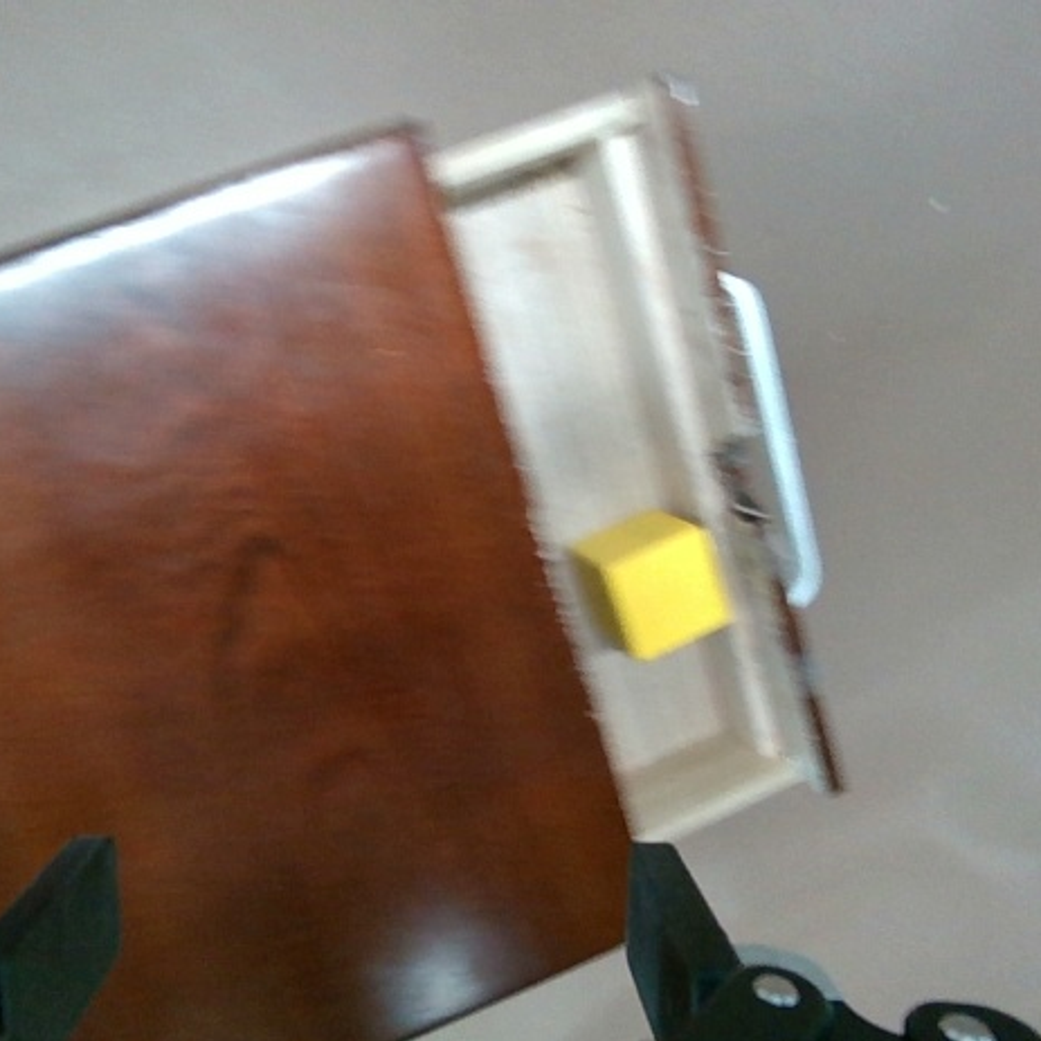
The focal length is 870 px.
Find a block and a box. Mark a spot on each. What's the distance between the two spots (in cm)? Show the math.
Block: pixel (653, 583), depth: about 39.7 cm
Box: pixel (142, 630), depth: about 30.7 cm
Difference in the image plane: about 20.5 cm
Depth difference = 39.7 - 30.7 = 9.0 cm
Total distance = sqrt(difference in the image plane^2 + depth difference^2) = sqrt(20.5^2 + 9.0^2) = 22.4 cm
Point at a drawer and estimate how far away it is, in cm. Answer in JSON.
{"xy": [592, 315], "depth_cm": 40.9}
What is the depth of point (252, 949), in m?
0.346
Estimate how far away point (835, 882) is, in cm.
66.2
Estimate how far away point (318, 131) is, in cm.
47.1
